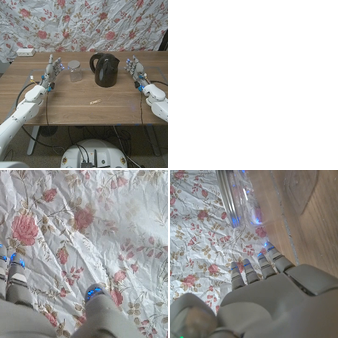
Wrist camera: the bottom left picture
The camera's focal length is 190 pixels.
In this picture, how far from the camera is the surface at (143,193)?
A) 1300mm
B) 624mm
B
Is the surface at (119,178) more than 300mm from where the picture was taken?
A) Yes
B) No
A
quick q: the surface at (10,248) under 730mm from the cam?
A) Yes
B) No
A
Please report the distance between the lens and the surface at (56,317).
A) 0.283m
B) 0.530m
B
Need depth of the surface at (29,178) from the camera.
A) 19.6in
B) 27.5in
A
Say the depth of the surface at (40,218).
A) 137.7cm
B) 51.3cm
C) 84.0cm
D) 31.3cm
B
